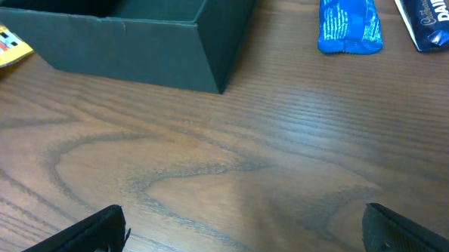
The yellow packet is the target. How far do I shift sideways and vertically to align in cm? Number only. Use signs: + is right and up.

(-27.3, 4.3)

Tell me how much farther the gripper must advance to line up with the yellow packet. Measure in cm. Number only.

23.8

